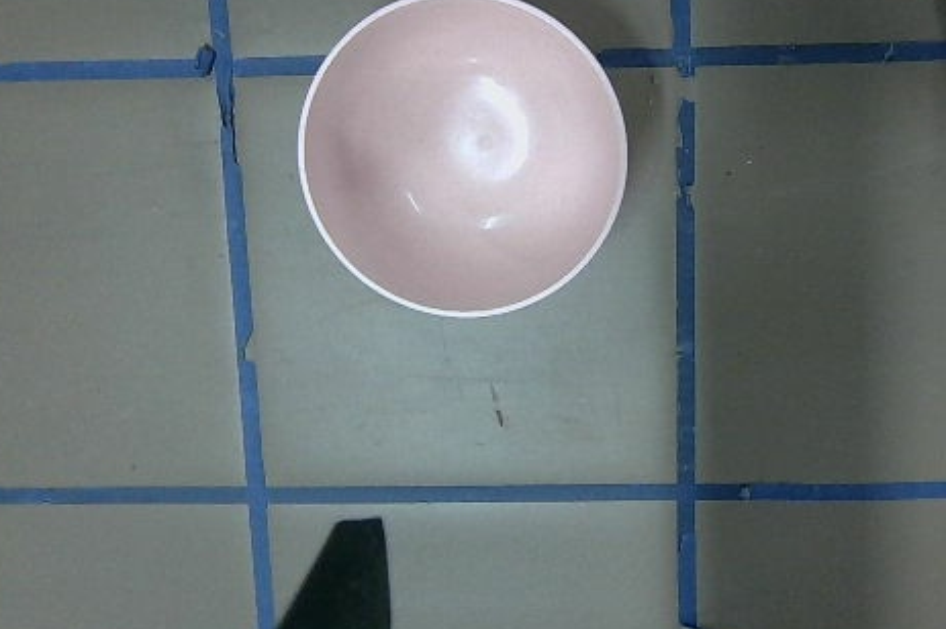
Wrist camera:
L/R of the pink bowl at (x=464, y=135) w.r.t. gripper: Left
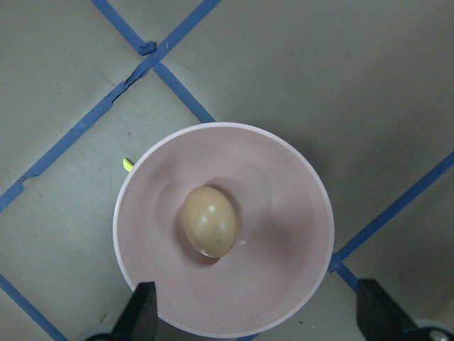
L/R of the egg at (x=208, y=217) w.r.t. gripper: Left
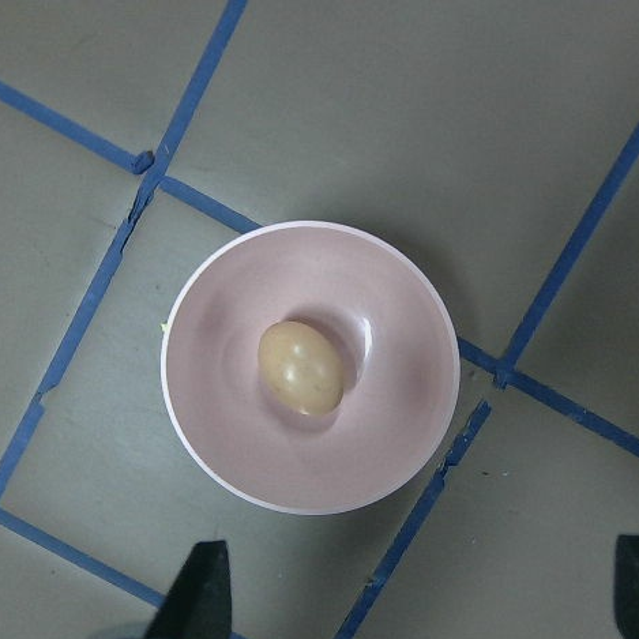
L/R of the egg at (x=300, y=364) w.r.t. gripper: Left
